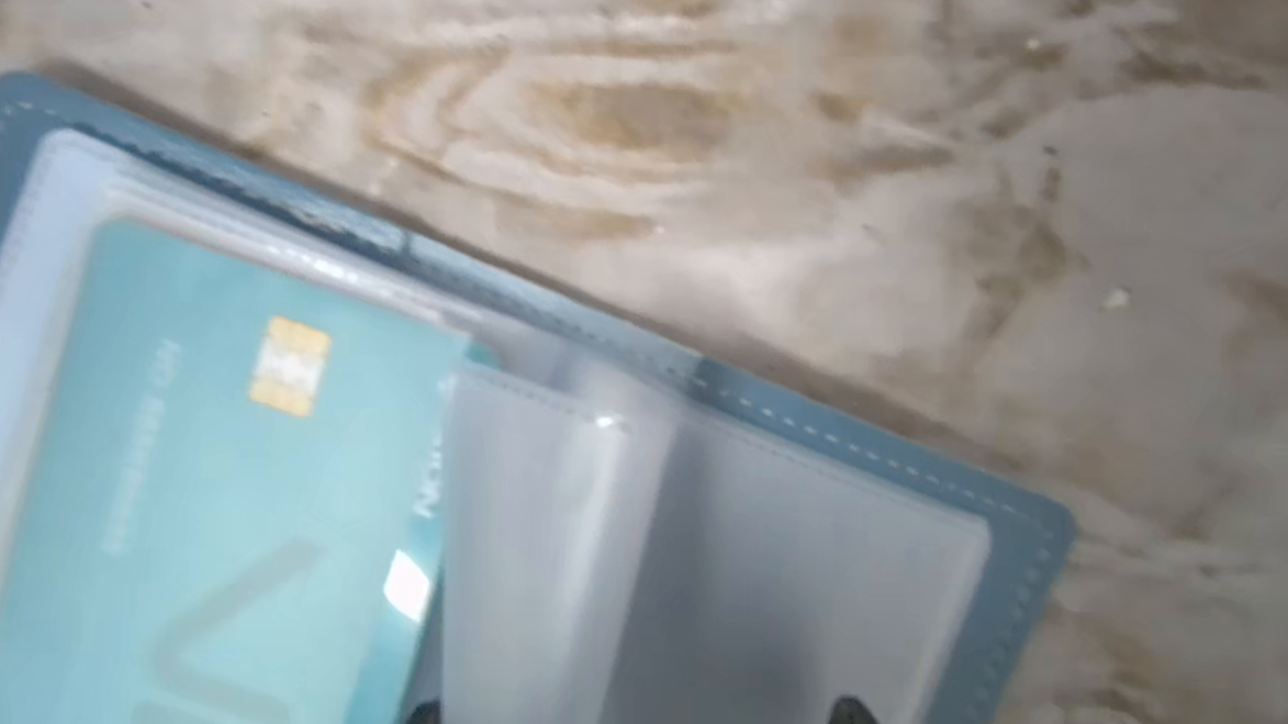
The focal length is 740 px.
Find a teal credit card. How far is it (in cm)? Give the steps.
Position in the image: (222, 559)
Edges: (10, 549), (414, 661)
Span in pixels = sqrt((414 - 10)^2 + (661 - 549)^2) = 419 px
Physical span ≈ 5.5 cm
Distance = focal length * physical span / span in pixels = 740 * 5.5 / 419 = 9.7 cm
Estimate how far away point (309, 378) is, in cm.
9.5
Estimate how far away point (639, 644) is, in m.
0.101
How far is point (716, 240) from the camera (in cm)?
10.5
